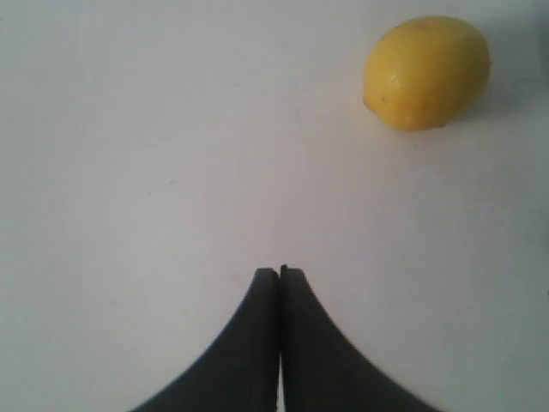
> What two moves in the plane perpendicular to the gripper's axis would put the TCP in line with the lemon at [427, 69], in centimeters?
7.2 cm right and 5.3 cm up
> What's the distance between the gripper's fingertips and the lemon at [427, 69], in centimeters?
14.2 cm
